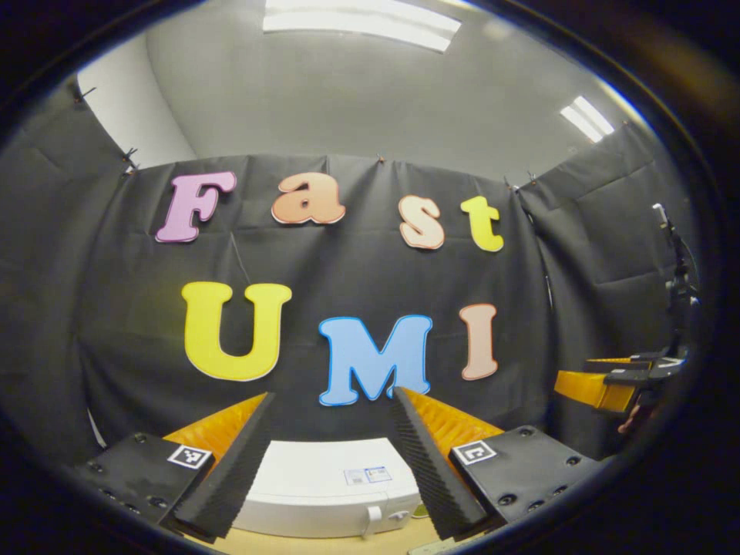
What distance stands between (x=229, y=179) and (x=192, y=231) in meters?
0.292

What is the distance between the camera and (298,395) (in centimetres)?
60.3

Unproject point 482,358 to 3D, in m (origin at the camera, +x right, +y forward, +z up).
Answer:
(0.417, 0.778, -0.323)

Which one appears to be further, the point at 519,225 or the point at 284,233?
the point at 519,225

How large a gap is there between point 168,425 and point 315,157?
4.194 ft

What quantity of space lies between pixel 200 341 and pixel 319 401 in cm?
39.8

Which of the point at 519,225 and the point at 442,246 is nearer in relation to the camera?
the point at 442,246

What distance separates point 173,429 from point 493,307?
119.8cm

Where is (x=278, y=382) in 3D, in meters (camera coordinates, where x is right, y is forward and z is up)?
(-0.247, 0.599, -0.339)

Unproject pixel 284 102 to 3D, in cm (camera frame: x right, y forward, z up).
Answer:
(-68.4, 159.0, 181.3)

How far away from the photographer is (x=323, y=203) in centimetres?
84.4

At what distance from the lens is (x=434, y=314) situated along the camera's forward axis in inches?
31.12

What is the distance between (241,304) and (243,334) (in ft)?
0.342

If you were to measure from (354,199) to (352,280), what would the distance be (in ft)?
1.220

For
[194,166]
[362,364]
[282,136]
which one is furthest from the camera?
[282,136]

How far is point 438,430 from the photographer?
9.1 centimetres

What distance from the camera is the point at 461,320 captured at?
2.659ft

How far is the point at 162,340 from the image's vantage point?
513mm

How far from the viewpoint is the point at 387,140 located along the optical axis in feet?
6.957

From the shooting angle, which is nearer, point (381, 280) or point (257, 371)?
point (257, 371)

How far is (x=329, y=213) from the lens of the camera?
0.832 metres

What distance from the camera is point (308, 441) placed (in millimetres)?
560

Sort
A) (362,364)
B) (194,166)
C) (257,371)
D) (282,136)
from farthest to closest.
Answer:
(282,136), (194,166), (362,364), (257,371)
